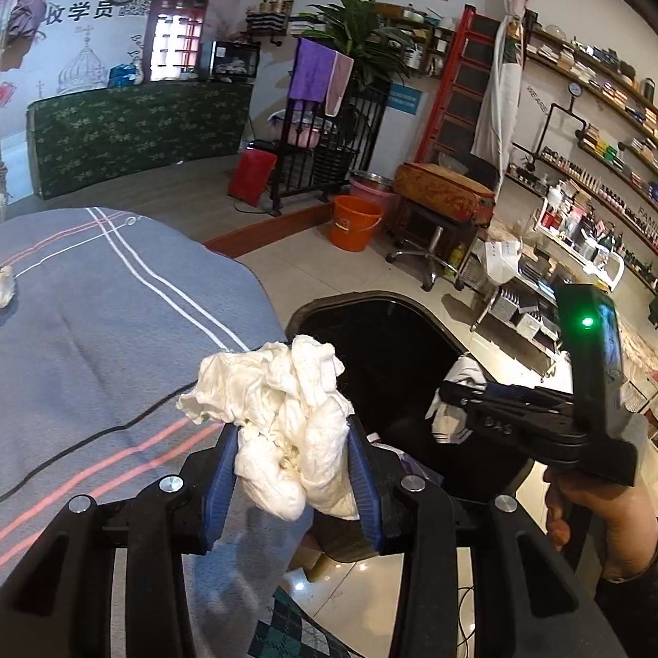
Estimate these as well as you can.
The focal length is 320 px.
For the red bag versus the black trash bin, closer to the camera is the black trash bin.
The span of the orange bucket from edge to edge is 25.4cm.
The 3D distance between the brown case near (443,193) and the crumpled white tissue wad near (287,410) comes to 158.2cm.
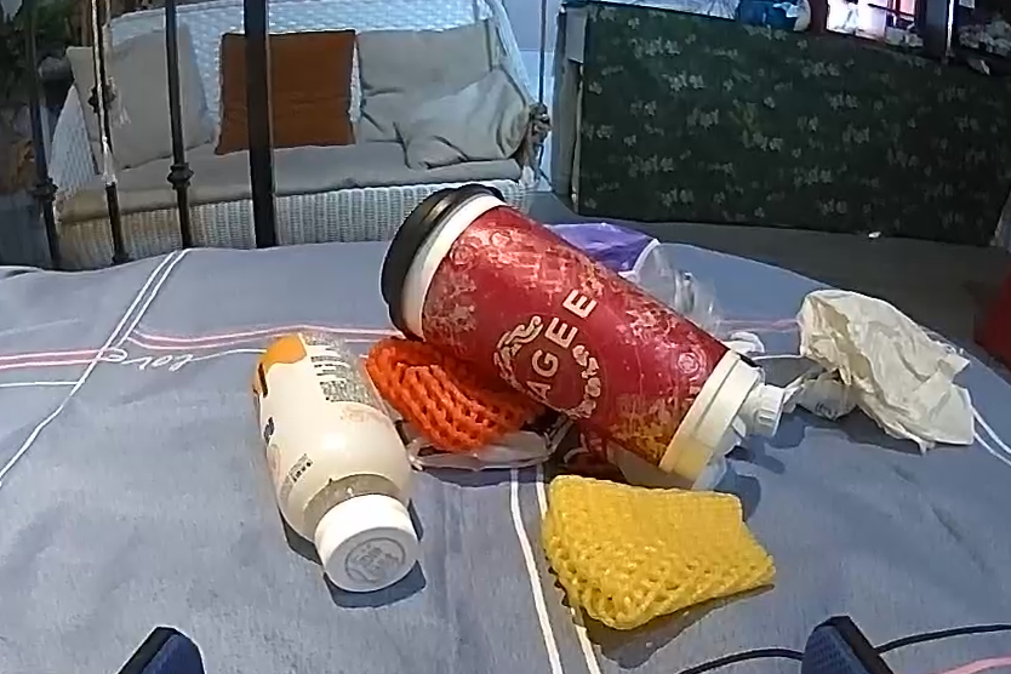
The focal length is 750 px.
The span of the white plastic bottle from edge to edge is 6.1cm.
The 3D distance between the white plastic bottle near (337,453) and the big red paper cup near (567,344) comes to 11.7cm.
